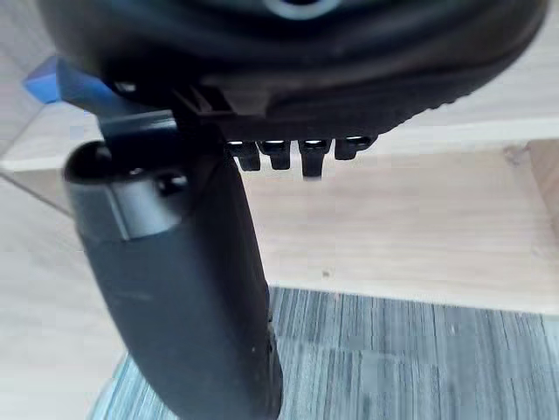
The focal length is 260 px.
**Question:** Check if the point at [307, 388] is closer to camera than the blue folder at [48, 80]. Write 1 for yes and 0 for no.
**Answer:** 0

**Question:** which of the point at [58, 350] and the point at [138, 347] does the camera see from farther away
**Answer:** the point at [58, 350]

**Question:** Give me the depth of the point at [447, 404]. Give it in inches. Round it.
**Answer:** approx. 17 inches

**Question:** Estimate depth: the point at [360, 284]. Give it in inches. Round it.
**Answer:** approx. 20 inches

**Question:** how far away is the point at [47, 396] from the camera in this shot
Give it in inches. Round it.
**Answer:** approx. 19 inches

